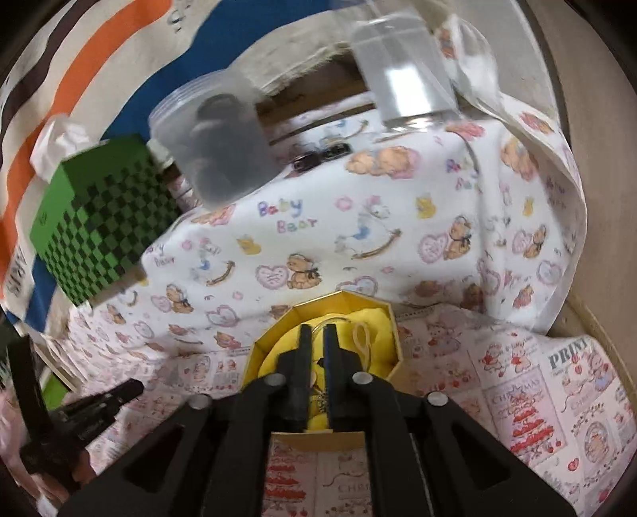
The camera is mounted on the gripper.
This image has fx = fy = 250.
The cloth at pixel [288, 216] has a depth from the camera of 157 mm.
The spot at [501, 218] has a depth from the camera of 130 mm.
The spot at [118, 232] has a depth from the camera of 171 mm.
The spot at [256, 399] has a depth from the camera of 66 mm.
The spot at [436, 396] has a depth from the camera of 64 mm.
The spot at [188, 114] has a depth from the camera of 133 mm.
